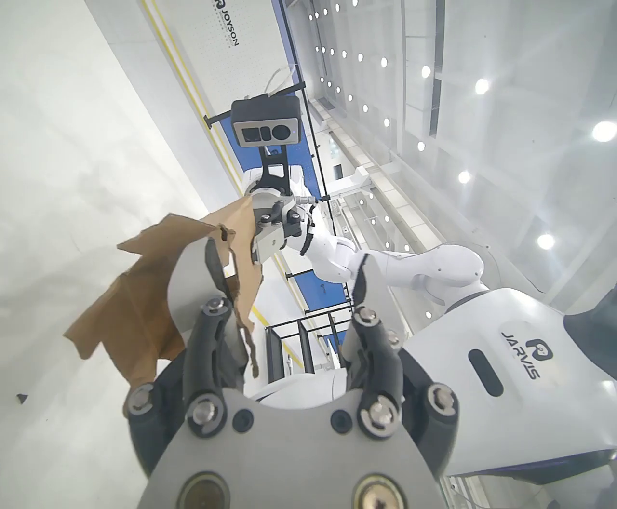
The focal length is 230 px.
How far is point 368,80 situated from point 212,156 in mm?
5044

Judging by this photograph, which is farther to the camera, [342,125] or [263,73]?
[342,125]

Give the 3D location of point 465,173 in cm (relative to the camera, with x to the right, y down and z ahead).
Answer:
(303.3, -150.9, 395.1)

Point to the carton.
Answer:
(140, 308)

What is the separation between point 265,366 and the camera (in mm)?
2285

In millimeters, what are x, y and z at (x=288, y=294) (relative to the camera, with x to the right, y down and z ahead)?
(-125, 653, 4212)

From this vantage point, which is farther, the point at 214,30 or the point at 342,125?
the point at 342,125

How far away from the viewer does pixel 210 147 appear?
262.6cm

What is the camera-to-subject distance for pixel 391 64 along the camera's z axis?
4557mm

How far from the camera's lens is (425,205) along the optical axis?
16.988 ft

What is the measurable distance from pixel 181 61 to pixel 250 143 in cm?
296.9

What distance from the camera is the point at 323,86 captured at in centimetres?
689.9

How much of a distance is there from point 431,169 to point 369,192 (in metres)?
1.970

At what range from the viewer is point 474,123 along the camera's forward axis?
348.1cm

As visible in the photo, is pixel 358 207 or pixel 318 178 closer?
pixel 318 178

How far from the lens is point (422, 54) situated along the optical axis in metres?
3.835

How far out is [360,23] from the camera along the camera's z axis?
482.3cm

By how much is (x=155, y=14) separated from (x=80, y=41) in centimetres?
264.7
